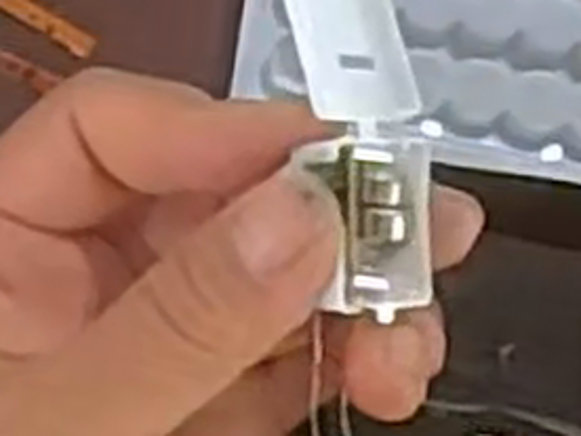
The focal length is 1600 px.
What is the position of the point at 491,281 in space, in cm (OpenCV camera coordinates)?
(3.9, 1.2, 31.6)

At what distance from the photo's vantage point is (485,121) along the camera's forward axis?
0.31 metres

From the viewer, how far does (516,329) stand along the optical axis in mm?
316

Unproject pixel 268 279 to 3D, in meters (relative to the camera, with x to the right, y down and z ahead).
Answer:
(-0.003, 0.009, 0.234)

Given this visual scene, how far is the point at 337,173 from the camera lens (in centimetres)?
23.6

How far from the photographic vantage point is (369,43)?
0.820 feet

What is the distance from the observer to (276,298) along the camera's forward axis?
0.768 feet

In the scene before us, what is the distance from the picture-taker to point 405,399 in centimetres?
24.1

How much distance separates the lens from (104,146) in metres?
0.25

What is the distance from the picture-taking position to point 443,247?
247 mm

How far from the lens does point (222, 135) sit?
0.24 meters

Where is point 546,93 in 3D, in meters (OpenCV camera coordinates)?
(0.049, -0.024, 0.314)
